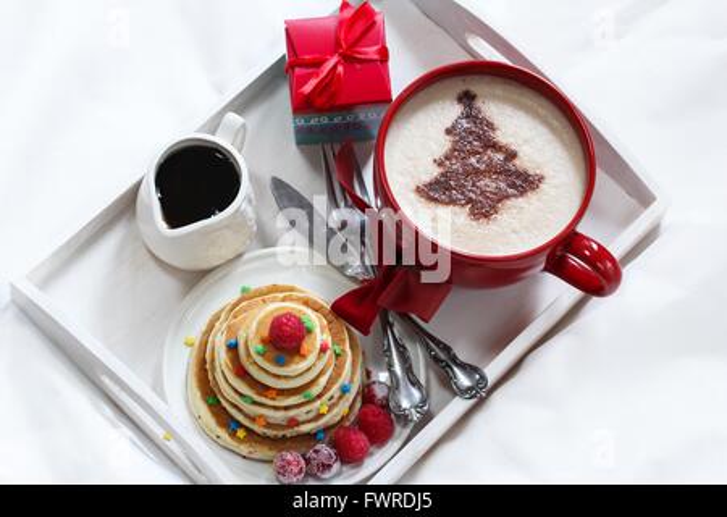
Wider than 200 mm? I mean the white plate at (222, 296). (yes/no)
no
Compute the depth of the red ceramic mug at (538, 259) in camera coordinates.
83.3 cm
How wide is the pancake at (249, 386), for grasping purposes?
10.5 cm
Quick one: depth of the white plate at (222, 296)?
89.7 cm
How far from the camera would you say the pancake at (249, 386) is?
85.2 cm
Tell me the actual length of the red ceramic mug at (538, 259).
16.0 cm
